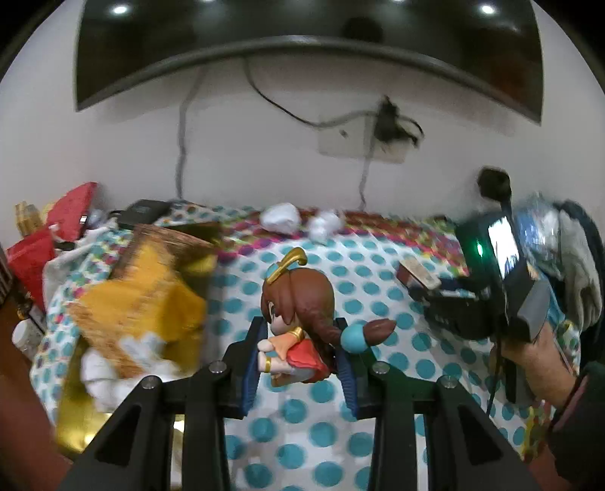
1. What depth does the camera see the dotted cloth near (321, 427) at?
16.3 cm
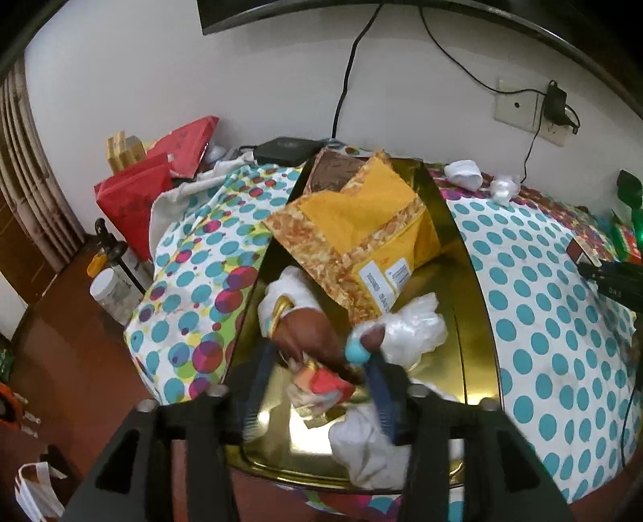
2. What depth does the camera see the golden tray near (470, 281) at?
15.4 cm
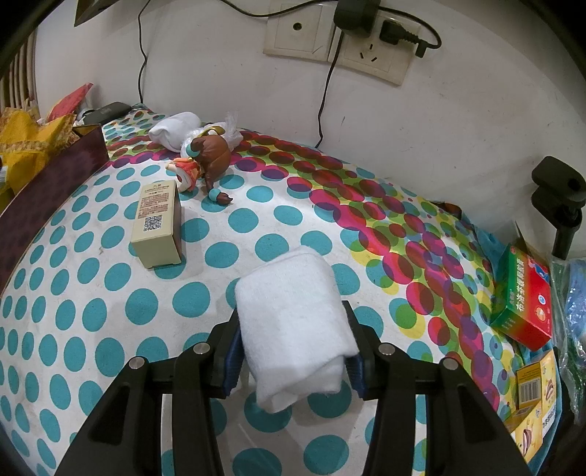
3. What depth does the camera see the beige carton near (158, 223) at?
12.2 cm
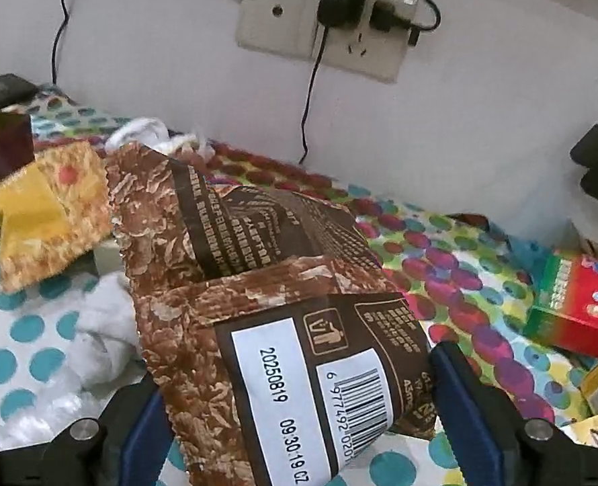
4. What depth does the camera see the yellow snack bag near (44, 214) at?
24.9 cm
